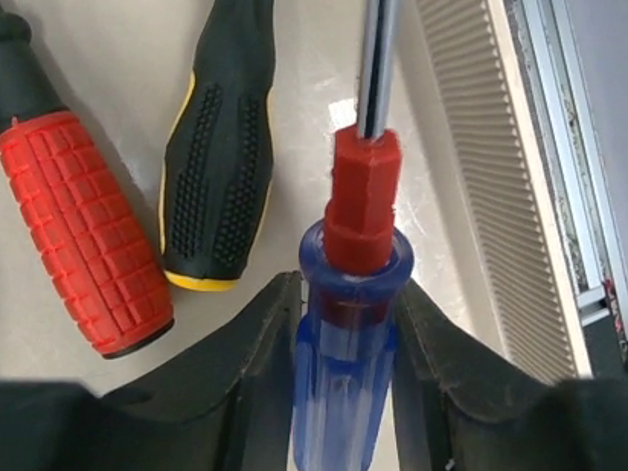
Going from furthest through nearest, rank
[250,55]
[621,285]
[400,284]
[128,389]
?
[621,285]
[250,55]
[400,284]
[128,389]

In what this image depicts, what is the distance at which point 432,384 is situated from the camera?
78 mm

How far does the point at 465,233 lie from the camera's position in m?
0.165

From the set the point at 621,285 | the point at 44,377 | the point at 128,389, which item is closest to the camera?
the point at 128,389

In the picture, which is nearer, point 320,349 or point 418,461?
point 418,461

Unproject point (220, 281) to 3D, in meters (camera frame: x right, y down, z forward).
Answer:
(-0.021, 0.010, 0.138)

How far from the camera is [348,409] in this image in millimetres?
133

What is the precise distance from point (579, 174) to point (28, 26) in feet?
1.254

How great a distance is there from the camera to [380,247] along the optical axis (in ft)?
0.356

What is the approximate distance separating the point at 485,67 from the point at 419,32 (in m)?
0.029

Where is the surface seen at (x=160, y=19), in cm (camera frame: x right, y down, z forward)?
(-3.7, -5.3, 14.6)

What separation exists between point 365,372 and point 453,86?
2.92 inches

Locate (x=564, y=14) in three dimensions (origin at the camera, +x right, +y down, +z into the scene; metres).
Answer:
(0.174, -0.153, 0.398)

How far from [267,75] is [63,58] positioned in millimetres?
49

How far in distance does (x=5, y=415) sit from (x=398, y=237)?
0.092 metres

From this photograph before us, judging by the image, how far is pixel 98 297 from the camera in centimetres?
13.5

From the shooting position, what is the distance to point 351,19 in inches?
6.01

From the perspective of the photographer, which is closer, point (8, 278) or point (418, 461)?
point (418, 461)

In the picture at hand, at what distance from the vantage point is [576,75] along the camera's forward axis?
0.410 meters

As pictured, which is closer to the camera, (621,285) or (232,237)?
(232,237)

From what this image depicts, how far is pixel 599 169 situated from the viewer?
0.428 metres

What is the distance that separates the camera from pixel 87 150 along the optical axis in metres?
0.138

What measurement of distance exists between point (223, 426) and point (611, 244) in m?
0.435
